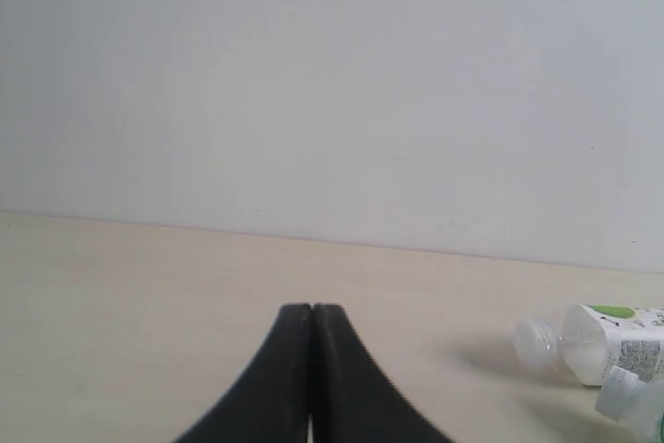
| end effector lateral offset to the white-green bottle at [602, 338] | 25.1 centimeters to the right |
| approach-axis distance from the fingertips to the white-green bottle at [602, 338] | 30.0 centimeters |
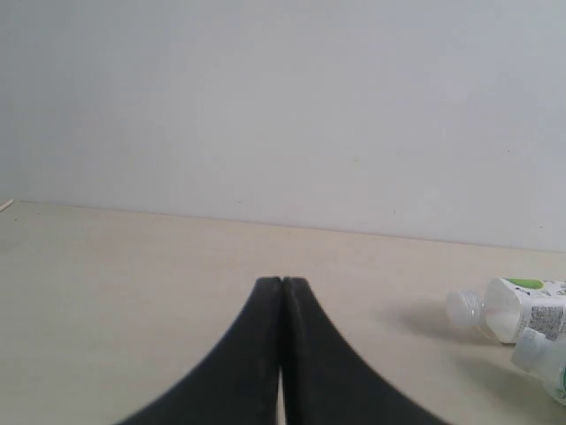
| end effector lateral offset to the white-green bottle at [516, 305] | 25.1 centimeters to the right |
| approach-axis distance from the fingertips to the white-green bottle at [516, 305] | 30.1 centimeters |
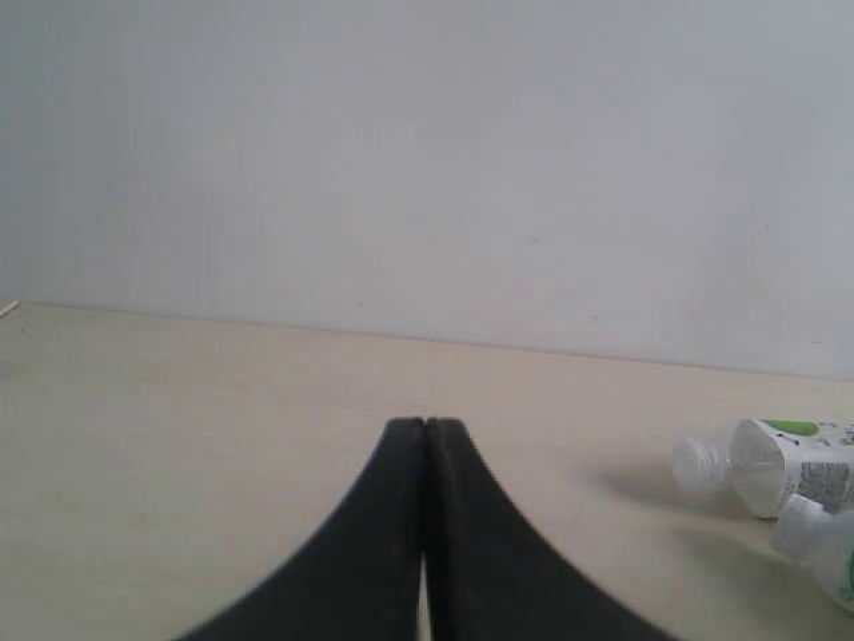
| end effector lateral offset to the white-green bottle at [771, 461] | 24.9 centimeters to the right |
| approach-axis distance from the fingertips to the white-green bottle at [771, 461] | 30.5 centimeters |
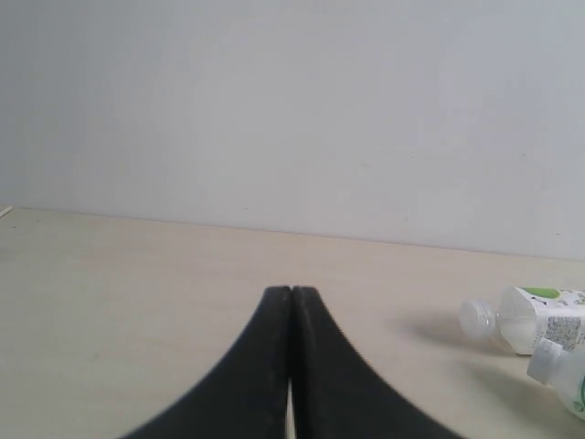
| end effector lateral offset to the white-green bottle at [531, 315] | 25.0 centimeters to the right |
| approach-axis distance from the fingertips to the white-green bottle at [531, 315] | 30.2 centimeters |
